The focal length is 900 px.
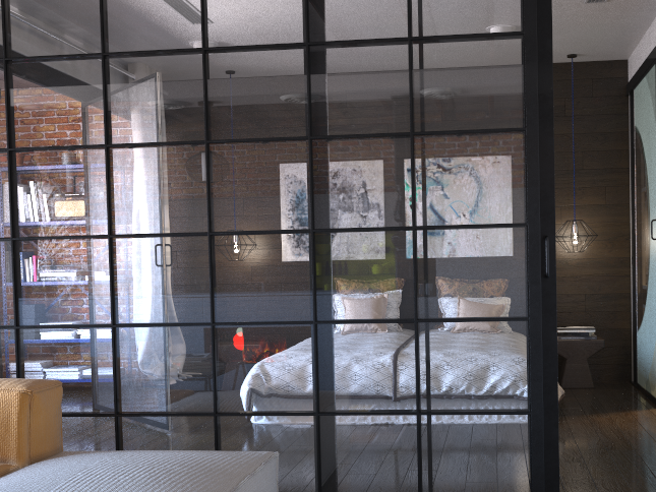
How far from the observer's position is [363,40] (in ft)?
12.0

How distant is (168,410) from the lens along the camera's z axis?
380cm

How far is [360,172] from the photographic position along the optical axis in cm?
367

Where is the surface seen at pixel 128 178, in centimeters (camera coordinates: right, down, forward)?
(-82, -28, 385)

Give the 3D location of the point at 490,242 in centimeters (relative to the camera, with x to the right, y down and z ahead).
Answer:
(65, -1, 357)

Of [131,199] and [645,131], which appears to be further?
[645,131]

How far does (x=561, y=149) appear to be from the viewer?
25.0 feet

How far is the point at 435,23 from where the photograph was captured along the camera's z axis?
11.9 feet

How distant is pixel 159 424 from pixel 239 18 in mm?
1708

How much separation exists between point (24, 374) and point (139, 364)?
511 mm

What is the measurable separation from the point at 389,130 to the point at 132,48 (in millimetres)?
1124

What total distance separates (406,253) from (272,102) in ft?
2.71

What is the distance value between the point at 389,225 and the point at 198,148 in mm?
849

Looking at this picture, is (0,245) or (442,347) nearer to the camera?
(442,347)

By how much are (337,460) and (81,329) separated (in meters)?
1.21

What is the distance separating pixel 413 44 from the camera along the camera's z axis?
11.9 feet

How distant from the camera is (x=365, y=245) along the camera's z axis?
3661 mm

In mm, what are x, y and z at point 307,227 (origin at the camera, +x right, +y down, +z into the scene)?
(-81, -75, 3705)

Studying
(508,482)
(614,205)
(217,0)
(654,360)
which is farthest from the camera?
(614,205)

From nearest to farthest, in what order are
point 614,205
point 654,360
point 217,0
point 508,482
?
point 508,482
point 217,0
point 654,360
point 614,205

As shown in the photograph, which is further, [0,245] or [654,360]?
[654,360]

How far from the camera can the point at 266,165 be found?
374cm

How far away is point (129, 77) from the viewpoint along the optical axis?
152 inches
